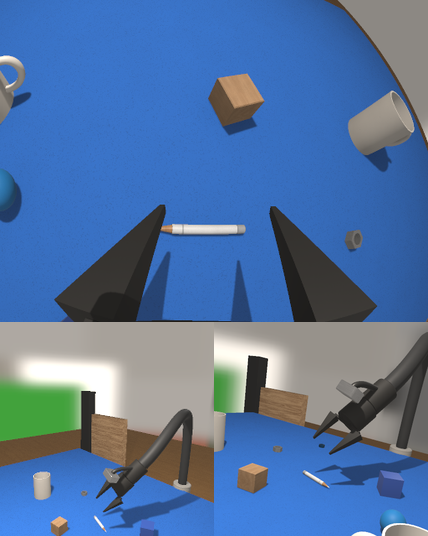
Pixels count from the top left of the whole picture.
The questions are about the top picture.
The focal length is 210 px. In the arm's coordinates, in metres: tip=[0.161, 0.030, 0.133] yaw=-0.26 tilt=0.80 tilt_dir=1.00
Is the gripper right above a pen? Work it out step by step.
Pen: at (204, 229)
Spot straight below the gripper: (189, 220)
Error right in the image ≈ 0.012 m
Error up in the image ≈ -0.008 m
Image right, in the arm's axes = (cos(yaw), sin(yaw)) = (cos(-0.26), sin(-0.26)) = (0.966, -0.257)
Image up, in the arm's axes = (-sin(yaw), cos(yaw)) = (0.257, 0.966)
Move = error right * image right + error up * image up = 0.012 * (0.966, -0.257) + (-0.008) * (0.257, 0.966) = (0.010, -0.011) m
Target = tip + move = (0.161, 0.030) + (0.010, -0.011) = (0.171, 0.019) m
Distance to move = sqrt(0.010^2 + (-0.011)^2) = 0.015 m
Lined up (within 0.02 m)? 0.015 < 0.02, so yes
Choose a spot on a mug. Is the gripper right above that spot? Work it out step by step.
Mug: at (381, 125)
Spot straight below the gripper: (189, 220)
Error right in the image ≈ 0.276 m
Error up in the image ≈ 0.132 m
Image right, in the arm's axes = (cos(yaw), sin(yaw)) = (cos(-0.26), sin(-0.26)) = (0.966, -0.257)
Image up, in the arm's axes = (-sin(yaw), cos(yaw)) = (0.257, 0.966)
Move = error right * image right + error up * image up = 0.276 * (0.966, -0.257) + 0.132 * (0.257, 0.966) = (0.301, 0.057) m
Target = tip + move = (0.161, 0.030) + (0.301, 0.057) = (0.462, 0.087) m
Distance to move = sqrt(0.301^2 + 0.057^2) = 0.306 m
Lined up (within 0.02 m)? 0.306 >= 0.02, so no
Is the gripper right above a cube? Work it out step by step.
Cube: at (235, 98)
Spot straight below the gripper: (189, 220)
Error right in the image ≈ 0.033 m
Error up in the image ≈ 0.122 m
Image right, in the arm's axes = (cos(yaw), sin(yaw)) = (cos(-0.26), sin(-0.26)) = (0.966, -0.257)
Image up, in the arm's axes = (-sin(yaw), cos(yaw)) = (0.257, 0.966)
Move = error right * image right + error up * image up = 0.033 * (0.966, -0.257) + 0.122 * (0.257, 0.966) = (0.063, 0.109) m
Target = tip + move = (0.161, 0.030) + (0.063, 0.109) = (0.224, 0.139) m
Distance to move = sqrt(0.063^2 + 0.109^2) = 0.126 m
Lined up (within 0.02 m)? 0.126 >= 0.02, so no
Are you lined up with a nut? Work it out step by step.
Nut: at (350, 239)
Spot straight below the gripper: (189, 220)
Error right in the image ≈ 0.218 m
Error up in the image ≈ -0.030 m
Image right, in the arm's axes = (cos(yaw), sin(yaw)) = (cos(-0.26), sin(-0.26)) = (0.966, -0.257)
Image up, in the arm's axes = (-sin(yaw), cos(yaw)) = (0.257, 0.966)
Move = error right * image right + error up * image up = 0.218 * (0.966, -0.257) + (-0.030) * (0.257, 0.966) = (0.203, -0.085) m
Target = tip + move = (0.161, 0.030) + (0.203, -0.085) = (0.364, -0.055) m
Distance to move = sqrt(0.203^2 + (-0.085)^2) = 0.220 m
Lined up (within 0.02 m)? 0.220 >= 0.02, so no
